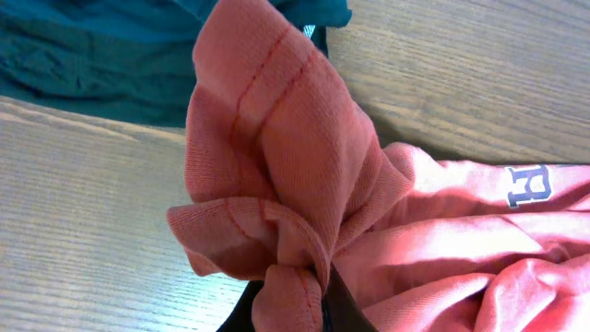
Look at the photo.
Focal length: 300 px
Say how much deeper point <515, 102> sits than point <269, 246>. In inches, please. -> Around 7.1 in.
Which is farther from the spot the photo was taken from, the T-shirt at <276, 138> or point <149, 290>? -> Point <149, 290>.
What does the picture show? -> A coral-red cloth is pinched and lifted by a dark gripper over a wood-grained surface, with a dark teal cloth lying at the top left.
How much farther from the viewer is point <567, 34> than point <572, 279> (inches)? -> Around 2.1 in.
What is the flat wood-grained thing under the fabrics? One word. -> Table
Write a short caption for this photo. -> A gripper holds up a bunched piece of coral-red fabric above a wood-grained surface.
